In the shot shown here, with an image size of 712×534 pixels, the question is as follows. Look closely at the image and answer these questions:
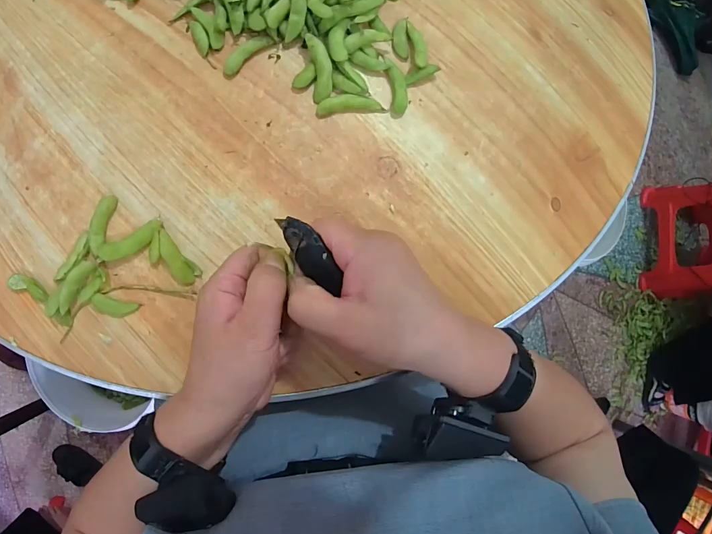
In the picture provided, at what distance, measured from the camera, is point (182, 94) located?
0.29 meters

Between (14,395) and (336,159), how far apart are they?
1.32m

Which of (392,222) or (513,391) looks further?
(392,222)

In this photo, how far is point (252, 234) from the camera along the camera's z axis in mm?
304

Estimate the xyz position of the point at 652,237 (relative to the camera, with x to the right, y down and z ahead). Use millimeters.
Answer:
(1126, -84, 1257)

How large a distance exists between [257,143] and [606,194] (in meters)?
0.34

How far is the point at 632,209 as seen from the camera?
4.090 feet

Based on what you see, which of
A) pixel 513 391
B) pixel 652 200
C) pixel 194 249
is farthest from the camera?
pixel 652 200

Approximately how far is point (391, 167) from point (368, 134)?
3.2 cm

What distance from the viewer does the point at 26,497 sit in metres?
0.94

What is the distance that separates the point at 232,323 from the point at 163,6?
29.6 cm

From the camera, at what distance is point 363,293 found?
0.729 ft

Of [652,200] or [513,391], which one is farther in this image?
[652,200]

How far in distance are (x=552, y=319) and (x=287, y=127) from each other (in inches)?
45.36

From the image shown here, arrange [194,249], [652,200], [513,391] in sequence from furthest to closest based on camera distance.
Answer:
[652,200], [194,249], [513,391]

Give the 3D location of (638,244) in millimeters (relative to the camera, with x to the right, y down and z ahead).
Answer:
(1040, -62, 1247)

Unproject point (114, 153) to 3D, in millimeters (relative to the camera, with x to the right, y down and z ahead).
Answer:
(-193, -92, 285)

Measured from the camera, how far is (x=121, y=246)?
0.911 feet

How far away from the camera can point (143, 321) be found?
0.29 m

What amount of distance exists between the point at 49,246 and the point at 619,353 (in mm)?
1565

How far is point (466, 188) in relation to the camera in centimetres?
33.4

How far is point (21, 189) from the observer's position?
0.27 meters
